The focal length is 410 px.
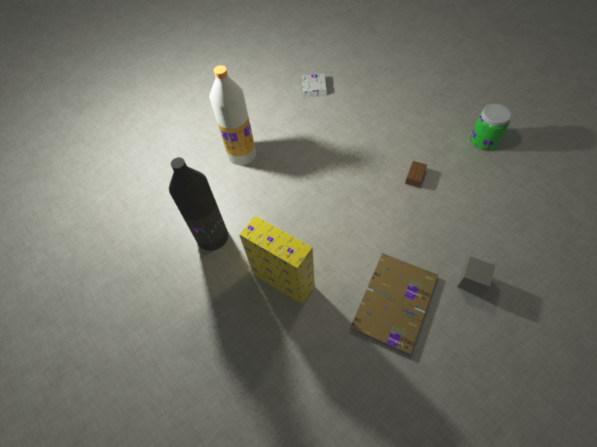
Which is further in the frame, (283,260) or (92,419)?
(92,419)

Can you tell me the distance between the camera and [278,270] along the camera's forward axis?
0.910 meters

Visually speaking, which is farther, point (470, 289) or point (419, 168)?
point (419, 168)

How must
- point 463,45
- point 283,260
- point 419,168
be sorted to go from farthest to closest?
point 463,45 → point 419,168 → point 283,260

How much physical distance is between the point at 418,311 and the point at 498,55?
1013 millimetres

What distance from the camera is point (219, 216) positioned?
3.379 feet

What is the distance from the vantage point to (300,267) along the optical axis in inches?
33.40

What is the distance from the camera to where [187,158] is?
4.186ft

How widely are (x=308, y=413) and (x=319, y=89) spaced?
97.8 centimetres

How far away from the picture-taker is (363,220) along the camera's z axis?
112.5 cm

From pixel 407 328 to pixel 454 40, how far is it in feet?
3.626

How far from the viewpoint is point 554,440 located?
831 millimetres

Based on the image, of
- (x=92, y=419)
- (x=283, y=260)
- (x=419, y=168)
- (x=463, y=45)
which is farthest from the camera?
(x=463, y=45)

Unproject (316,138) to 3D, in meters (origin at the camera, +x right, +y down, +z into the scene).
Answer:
(0.055, -0.266, 1.290)

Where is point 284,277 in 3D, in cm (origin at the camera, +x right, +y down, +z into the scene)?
(-3.1, 12.1, 92.6)

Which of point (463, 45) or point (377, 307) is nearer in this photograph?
point (377, 307)

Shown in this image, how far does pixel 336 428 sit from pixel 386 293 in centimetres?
32.0

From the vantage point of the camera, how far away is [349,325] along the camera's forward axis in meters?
0.975

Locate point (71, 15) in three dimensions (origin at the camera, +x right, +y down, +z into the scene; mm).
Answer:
(-946, -868, 1722)

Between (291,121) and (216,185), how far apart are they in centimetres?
33.3

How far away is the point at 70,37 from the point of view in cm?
164.0

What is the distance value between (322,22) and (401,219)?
924mm

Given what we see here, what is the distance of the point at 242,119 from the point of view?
1.111 m
